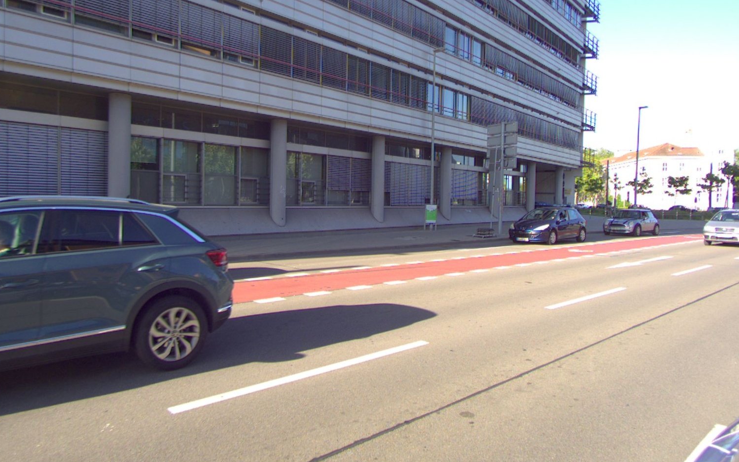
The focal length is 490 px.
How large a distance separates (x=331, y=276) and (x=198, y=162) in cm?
868

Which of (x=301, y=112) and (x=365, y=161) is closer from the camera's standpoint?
(x=301, y=112)

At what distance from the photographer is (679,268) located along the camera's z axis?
40.6ft

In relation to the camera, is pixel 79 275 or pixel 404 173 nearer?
pixel 79 275

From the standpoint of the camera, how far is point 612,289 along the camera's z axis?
9.21 m

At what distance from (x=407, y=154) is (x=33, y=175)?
1712 centimetres

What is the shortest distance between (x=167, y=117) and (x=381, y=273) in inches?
370

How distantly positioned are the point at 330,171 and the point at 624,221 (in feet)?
53.0

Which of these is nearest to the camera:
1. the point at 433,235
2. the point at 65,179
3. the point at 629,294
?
the point at 629,294

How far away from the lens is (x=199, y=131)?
52.6 feet

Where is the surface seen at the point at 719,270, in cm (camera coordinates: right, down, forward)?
(818, 87, 1220)

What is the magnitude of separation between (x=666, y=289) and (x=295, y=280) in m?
6.77

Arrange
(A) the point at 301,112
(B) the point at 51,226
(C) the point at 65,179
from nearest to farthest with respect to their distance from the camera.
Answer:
(B) the point at 51,226, (C) the point at 65,179, (A) the point at 301,112

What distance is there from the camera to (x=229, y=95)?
51.0ft

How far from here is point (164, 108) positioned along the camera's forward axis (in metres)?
15.3

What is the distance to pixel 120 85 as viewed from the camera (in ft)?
42.7

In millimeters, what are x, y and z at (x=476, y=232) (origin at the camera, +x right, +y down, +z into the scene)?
(4713, 44, 22190)

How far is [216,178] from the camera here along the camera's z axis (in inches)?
668

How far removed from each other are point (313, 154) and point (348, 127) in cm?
189

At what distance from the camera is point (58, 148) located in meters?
12.9

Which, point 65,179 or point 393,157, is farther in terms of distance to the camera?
point 393,157

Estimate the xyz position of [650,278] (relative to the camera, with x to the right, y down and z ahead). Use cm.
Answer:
(581, 92, 1069)

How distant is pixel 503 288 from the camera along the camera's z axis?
9148 millimetres
